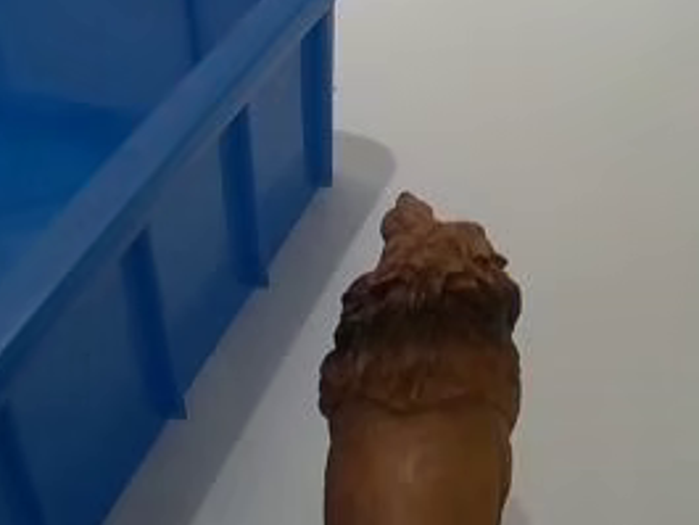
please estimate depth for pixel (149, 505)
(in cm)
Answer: 21.7 cm
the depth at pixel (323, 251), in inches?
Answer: 11.0 in
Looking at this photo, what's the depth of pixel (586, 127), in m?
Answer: 0.328 m
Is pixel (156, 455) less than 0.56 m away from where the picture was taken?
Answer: Yes
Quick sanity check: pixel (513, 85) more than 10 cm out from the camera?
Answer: Yes
